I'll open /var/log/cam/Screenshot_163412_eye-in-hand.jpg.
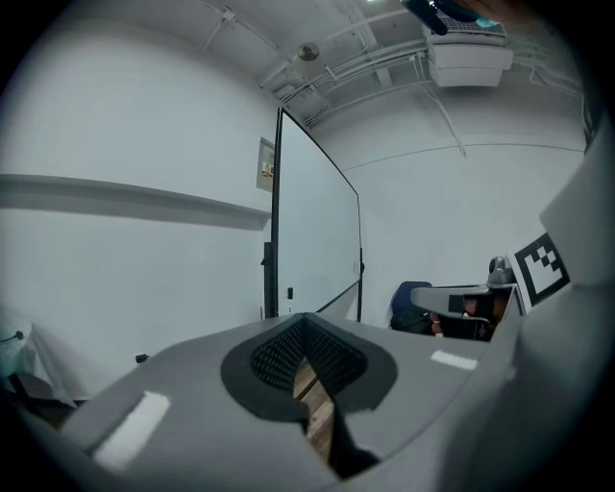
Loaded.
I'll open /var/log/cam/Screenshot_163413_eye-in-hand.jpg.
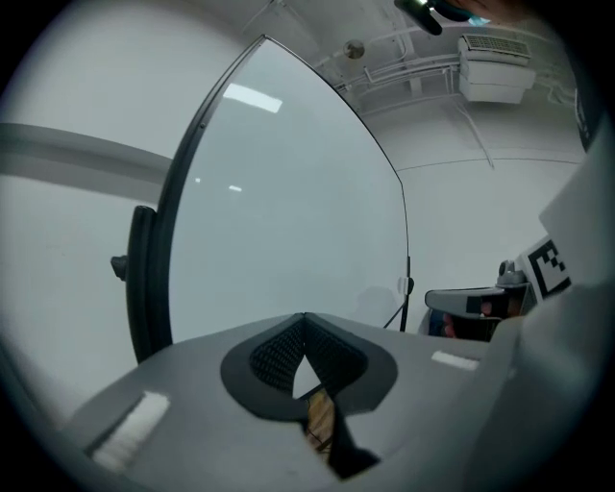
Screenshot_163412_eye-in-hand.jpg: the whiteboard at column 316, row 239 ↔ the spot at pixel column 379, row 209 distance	1.15 m
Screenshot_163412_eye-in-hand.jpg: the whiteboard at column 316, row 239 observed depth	0.66 m
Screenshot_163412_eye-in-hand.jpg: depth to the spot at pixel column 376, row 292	1.45 m
